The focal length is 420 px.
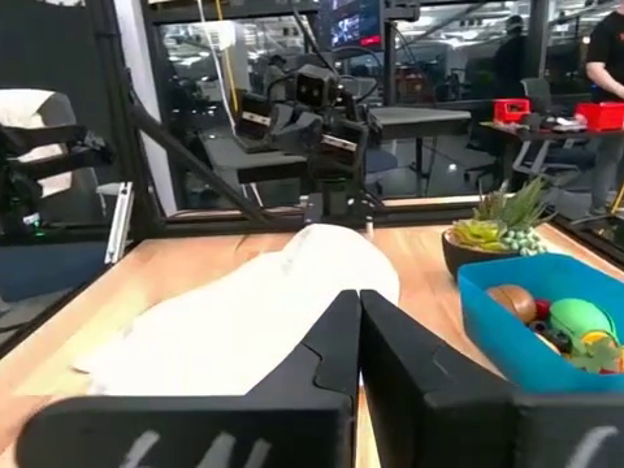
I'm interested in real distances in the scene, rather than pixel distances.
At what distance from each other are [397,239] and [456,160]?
140.69 inches

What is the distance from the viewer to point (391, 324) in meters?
0.08

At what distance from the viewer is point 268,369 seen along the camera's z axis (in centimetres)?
37.0

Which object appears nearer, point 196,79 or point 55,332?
point 55,332

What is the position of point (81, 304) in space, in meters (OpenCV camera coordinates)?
(-0.299, 0.092, 0.554)

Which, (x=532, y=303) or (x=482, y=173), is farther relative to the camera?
(x=482, y=173)

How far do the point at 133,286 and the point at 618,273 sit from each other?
25.44 inches

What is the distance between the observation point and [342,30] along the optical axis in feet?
4.66

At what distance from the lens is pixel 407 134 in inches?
50.77

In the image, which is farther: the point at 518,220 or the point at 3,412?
the point at 518,220

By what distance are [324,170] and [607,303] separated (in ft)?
1.54

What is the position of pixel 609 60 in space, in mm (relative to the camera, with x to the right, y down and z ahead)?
(1822, -1065, 2526)

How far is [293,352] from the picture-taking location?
0.235 ft

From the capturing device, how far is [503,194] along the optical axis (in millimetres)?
517

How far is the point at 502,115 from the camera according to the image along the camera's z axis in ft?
8.82

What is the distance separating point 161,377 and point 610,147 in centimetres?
319.5

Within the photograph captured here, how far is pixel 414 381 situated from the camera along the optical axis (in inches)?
2.41

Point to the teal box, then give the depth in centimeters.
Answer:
[510, 350], 34.5 centimeters
